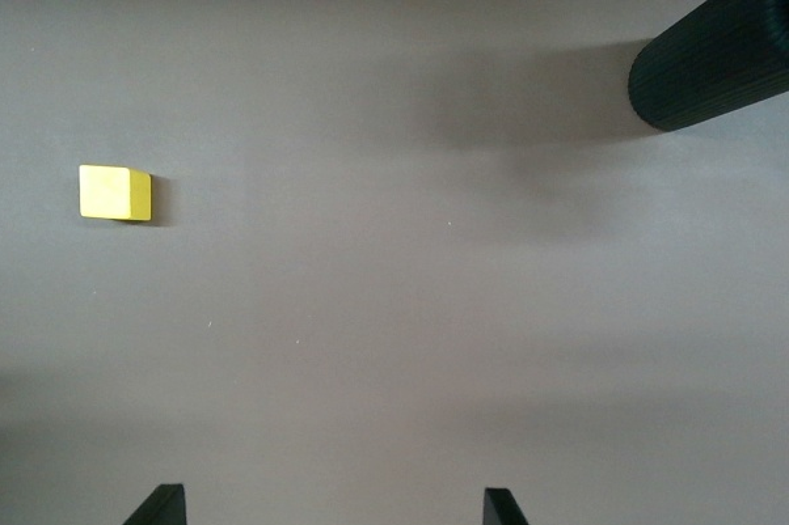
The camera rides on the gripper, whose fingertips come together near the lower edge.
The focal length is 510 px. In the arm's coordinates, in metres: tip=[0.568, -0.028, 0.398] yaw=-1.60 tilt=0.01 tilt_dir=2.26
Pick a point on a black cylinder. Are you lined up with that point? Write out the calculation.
Black cylinder: pixel (720, 62)
Spot straight below the gripper: (362, 327)
Gap right in the image ≈ 0.267 m
Gap up in the image ≈ 0.215 m
Image right, in the arm's axes = (cos(yaw), sin(yaw)) = (cos(-1.60), sin(-1.60)) = (-0.029, -1.000)
Image up, in the arm's axes = (-sin(yaw), cos(yaw)) = (1.000, -0.029)
Move = gap right × image right + gap up × image up = 0.267 × (-0.029, -1.000) + 0.215 × (1.000, -0.029) = (0.207, -0.273) m
Target = tip + move = (0.568, -0.028) + (0.207, -0.273) = (0.775, -0.301) m
Distance to move = √(0.207² + (-0.273)²) = 0.343 m
Lined up (within 0.02 m)? 0.343 ≥ 0.02, so no
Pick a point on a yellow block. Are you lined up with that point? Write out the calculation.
Yellow block: pixel (112, 190)
Spot straight below the gripper: (362, 327)
Gap right in the image ≈ -0.238 m
Gap up in the image ≈ 0.142 m
Image right, in the arm's axes = (cos(yaw), sin(yaw)) = (cos(-1.60), sin(-1.60)) = (-0.029, -1.000)
Image up, in the arm's axes = (-sin(yaw), cos(yaw)) = (1.000, -0.029)
Move = gap right × image right + gap up × image up = -0.238 × (-0.029, -1.000) + 0.142 × (1.000, -0.029) = (0.149, 0.234) m
Target = tip + move = (0.568, -0.028) + (0.149, 0.234) = (0.717, 0.206) m
Distance to move = √(0.149² + 0.234²) = 0.277 m
Lined up (within 0.02 m)? 0.277 ≥ 0.02, so no
